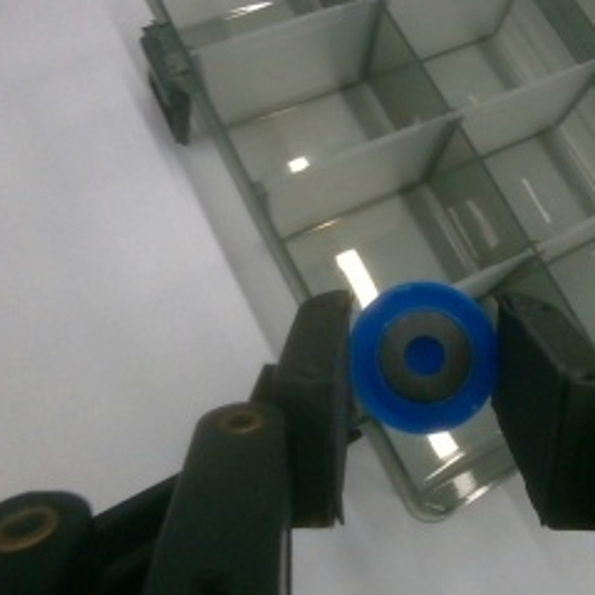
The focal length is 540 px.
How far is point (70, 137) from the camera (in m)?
0.19
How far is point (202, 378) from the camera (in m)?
0.17
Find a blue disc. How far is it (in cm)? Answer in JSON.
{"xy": [422, 358], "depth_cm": 8.8}
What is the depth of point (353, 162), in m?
0.16
